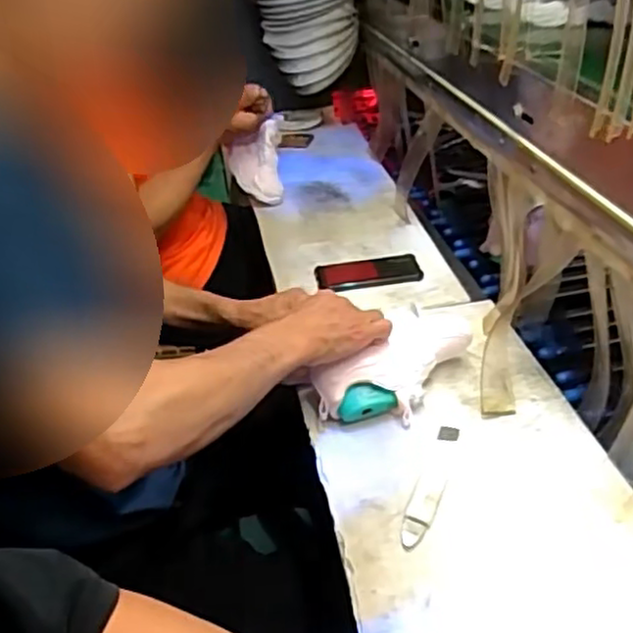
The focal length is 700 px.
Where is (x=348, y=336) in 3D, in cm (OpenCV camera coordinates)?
(3.9, 2.3, 76.9)

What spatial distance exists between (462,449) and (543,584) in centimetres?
17.7

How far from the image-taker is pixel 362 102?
207.0 centimetres

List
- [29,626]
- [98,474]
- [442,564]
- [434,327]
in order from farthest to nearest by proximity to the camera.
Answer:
1. [434,327]
2. [442,564]
3. [98,474]
4. [29,626]

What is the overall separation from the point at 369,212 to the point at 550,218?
547mm

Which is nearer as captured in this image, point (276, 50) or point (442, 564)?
point (442, 564)

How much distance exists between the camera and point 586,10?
936mm

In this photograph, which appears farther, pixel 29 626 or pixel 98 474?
pixel 98 474

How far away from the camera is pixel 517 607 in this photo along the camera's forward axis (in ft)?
1.880

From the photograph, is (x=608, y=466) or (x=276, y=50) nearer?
(x=608, y=466)

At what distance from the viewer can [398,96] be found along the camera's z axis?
152.4 cm

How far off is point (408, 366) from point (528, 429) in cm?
15.1

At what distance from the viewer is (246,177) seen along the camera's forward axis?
4.485 ft

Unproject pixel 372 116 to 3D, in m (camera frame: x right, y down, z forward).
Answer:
(0.176, -0.585, 2.082)

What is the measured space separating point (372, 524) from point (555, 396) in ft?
0.925

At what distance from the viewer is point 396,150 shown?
64.60 inches

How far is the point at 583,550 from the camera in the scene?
24.27 inches

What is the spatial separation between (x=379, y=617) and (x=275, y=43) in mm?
1369

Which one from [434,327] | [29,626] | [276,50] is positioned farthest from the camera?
[276,50]

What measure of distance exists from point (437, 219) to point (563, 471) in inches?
30.10

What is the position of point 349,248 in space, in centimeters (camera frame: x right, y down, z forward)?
(6.1, -11.3, 119.4)

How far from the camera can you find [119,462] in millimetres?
547

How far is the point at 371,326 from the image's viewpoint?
0.789m
